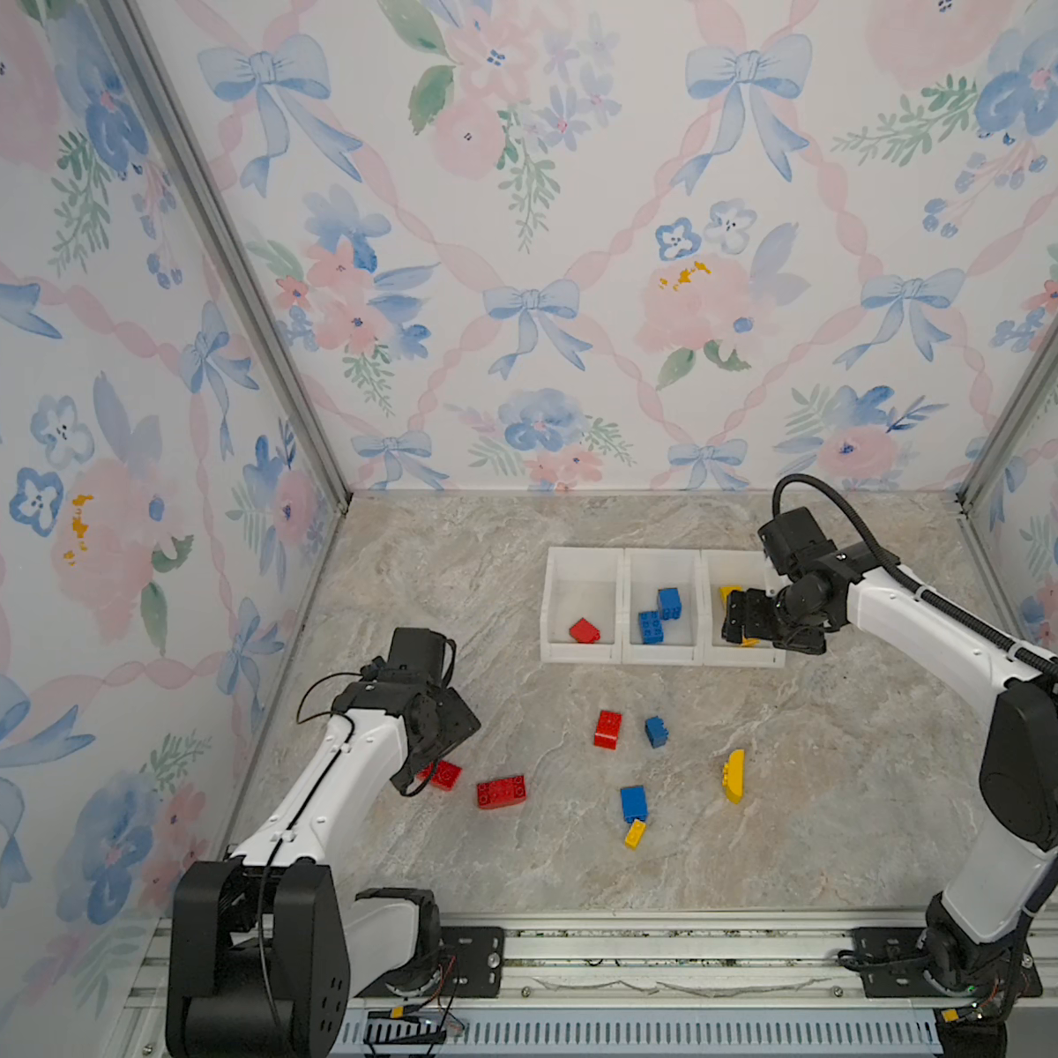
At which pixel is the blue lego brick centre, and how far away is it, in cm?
(636, 801), 87.3 cm
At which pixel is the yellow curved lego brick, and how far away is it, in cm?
(735, 769), 87.6 cm
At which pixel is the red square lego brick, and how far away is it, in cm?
(608, 722), 93.1 cm
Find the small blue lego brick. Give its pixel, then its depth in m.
(656, 730), 0.928 m
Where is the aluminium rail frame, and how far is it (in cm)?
(569, 991), 74.1 cm
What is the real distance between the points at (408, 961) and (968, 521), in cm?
115.4
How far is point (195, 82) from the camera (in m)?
0.760
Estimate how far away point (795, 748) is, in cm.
92.7
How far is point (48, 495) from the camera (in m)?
0.608
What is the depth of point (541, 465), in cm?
121.9
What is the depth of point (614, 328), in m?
1.017
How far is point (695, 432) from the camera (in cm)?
116.6
